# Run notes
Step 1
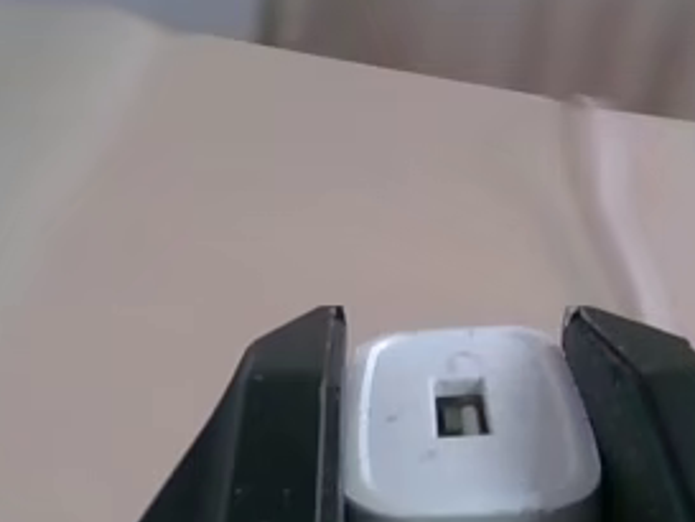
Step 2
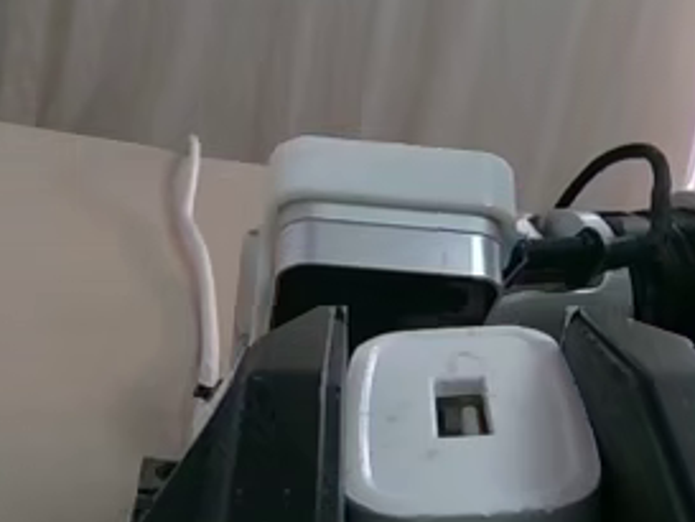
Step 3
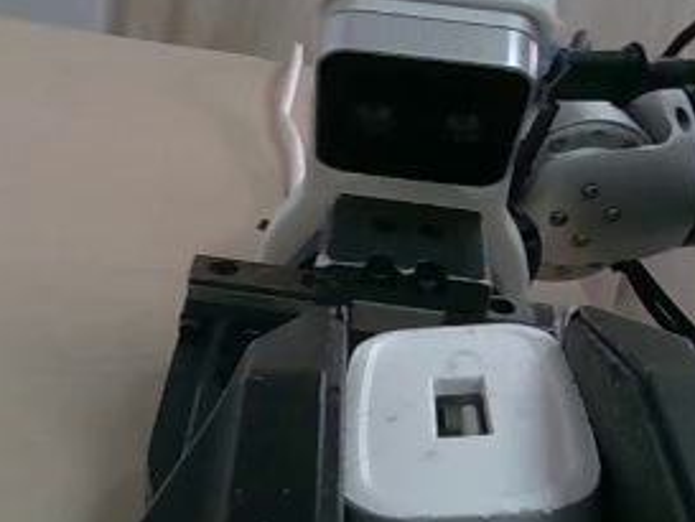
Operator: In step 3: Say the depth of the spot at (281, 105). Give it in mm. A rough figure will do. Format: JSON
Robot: {"answer_mm": 559}
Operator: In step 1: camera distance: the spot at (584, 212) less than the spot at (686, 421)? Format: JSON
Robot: {"answer": false}
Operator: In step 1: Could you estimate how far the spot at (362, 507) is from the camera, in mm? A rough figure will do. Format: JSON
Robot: {"answer_mm": 76}
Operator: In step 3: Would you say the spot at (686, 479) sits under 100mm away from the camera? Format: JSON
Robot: {"answer": true}
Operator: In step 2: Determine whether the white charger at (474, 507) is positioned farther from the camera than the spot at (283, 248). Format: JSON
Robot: {"answer": false}
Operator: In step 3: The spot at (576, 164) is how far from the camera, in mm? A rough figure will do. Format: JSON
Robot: {"answer_mm": 283}
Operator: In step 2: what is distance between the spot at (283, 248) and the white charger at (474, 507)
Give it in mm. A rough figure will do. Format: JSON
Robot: {"answer_mm": 103}
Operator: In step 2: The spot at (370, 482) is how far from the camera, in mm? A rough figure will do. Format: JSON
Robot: {"answer_mm": 80}
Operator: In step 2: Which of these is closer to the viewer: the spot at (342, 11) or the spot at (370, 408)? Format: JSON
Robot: {"answer": "spot at (370, 408)"}
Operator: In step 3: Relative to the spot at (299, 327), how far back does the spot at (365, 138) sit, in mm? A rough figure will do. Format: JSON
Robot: {"answer_mm": 100}
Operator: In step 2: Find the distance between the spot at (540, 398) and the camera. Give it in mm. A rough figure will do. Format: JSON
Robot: {"answer_mm": 88}
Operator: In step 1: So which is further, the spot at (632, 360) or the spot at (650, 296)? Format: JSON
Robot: {"answer": "spot at (650, 296)"}
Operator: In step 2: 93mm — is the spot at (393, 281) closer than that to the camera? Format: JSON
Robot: {"answer": false}
